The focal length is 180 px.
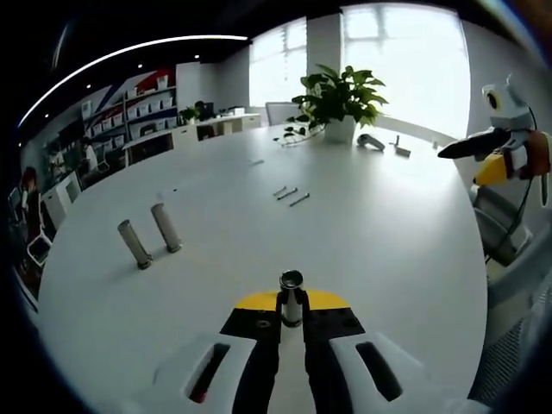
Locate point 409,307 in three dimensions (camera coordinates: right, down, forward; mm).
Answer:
(124, 99, 139)

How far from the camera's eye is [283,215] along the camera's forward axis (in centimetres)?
27.8

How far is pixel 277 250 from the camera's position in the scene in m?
0.217

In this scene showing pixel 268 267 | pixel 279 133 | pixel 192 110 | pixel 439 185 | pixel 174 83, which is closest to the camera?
pixel 268 267

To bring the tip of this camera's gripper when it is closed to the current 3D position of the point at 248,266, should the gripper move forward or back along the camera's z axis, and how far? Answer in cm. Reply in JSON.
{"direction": "forward", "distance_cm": 7.9}

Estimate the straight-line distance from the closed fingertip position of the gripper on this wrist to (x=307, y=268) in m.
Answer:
0.080

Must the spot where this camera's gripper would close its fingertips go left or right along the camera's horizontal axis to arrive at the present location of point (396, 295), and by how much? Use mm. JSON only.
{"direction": "right", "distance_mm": 110}

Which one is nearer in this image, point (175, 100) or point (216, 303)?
point (216, 303)

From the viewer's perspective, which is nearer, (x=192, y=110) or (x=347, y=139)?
(x=347, y=139)

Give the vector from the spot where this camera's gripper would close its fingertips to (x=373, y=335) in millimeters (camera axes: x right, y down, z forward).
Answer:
(31, -7, -60)

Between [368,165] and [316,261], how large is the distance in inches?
15.89

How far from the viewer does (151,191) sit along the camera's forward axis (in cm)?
36.1

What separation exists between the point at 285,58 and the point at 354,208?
3.552 meters

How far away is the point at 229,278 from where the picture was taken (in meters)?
0.180

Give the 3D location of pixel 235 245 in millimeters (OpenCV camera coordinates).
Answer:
(-67, 44, 222)

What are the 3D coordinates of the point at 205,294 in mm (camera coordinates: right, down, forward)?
(-85, 85, 159)

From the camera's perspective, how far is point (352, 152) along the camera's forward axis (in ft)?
1.983

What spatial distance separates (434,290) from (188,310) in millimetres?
269

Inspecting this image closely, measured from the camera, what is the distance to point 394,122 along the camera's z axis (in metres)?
1.803

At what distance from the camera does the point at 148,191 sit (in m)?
0.364

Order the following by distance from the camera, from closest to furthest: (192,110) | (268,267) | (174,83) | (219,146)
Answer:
(268,267) → (219,146) → (192,110) → (174,83)

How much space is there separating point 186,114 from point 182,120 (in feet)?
0.881

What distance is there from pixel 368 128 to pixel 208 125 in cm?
334.1

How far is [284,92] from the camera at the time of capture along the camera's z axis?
2.875 metres

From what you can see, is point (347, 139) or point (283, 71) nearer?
point (347, 139)

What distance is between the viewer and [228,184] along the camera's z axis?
1.234 ft

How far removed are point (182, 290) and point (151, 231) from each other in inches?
5.71
